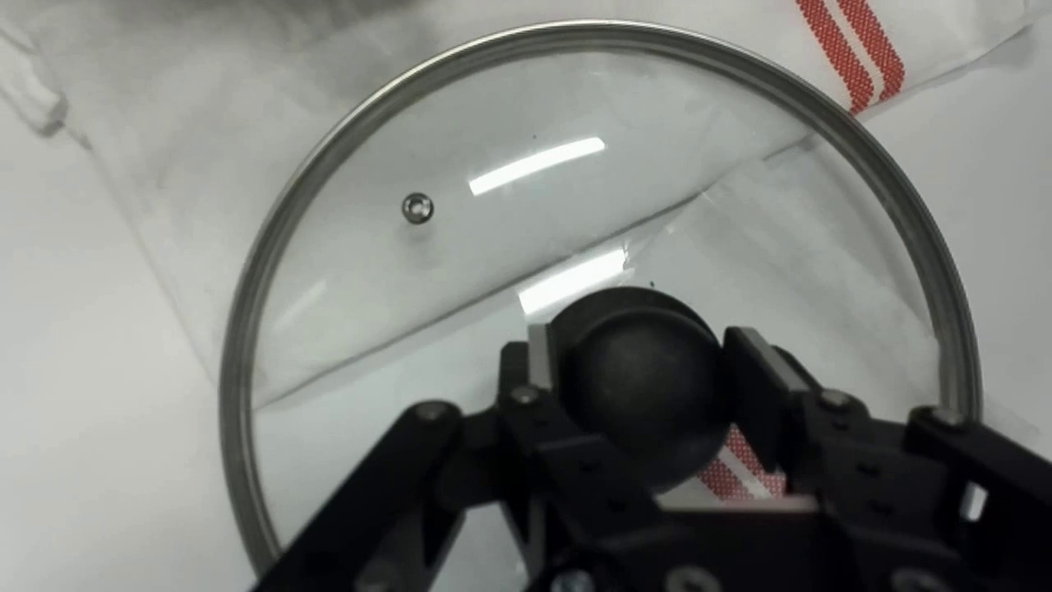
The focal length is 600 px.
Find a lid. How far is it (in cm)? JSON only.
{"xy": [597, 154], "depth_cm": 22.3}
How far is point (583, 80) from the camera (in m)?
0.23
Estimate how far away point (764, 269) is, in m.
0.23
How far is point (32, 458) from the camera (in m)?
0.20
